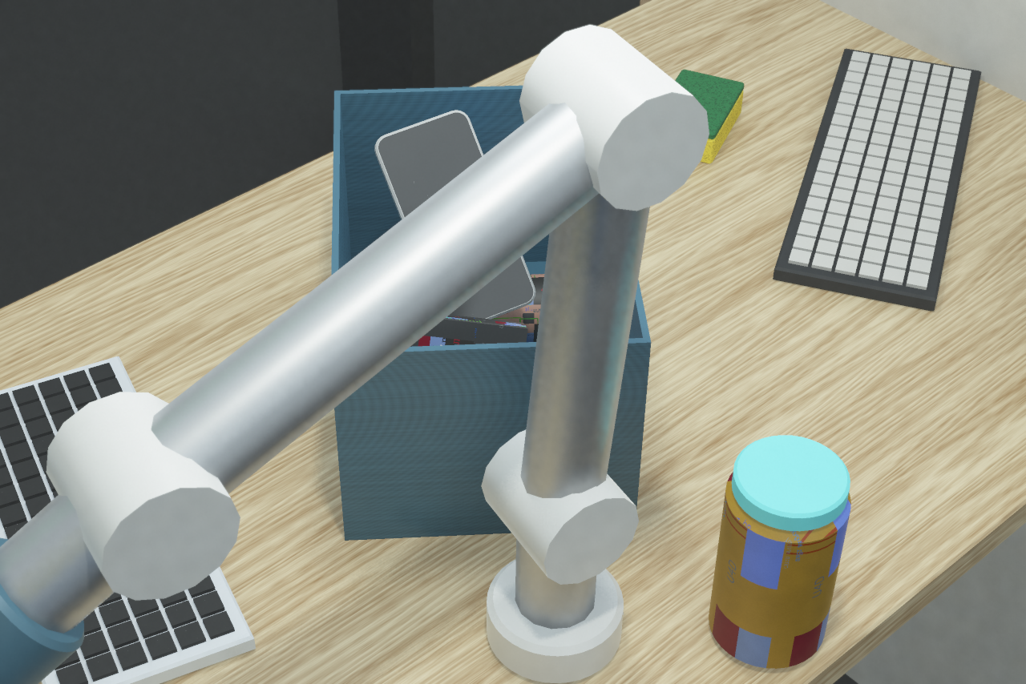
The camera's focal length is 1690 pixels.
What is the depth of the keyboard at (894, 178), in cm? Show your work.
True size ≈ 12.9 cm
Edge pixels: (808, 161), (957, 191)
Size in the image = √((957 - 808)² + (191 - 161)²) = 152 px
Depth = focal length × true size / size in the image = 1690 × 12.9 / 152 = 143.4 cm
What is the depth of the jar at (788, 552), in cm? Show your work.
True size ≈ 7.3 cm
Edge pixels: (718, 543), (839, 560)
Size in the image = √((839 - 718)² + (560 - 543)²) = 122 px
Depth = focal length × true size / size in the image = 1690 × 7.3 / 122 = 101.1 cm
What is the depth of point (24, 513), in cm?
115.0
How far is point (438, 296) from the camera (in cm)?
80.3
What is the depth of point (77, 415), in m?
0.78
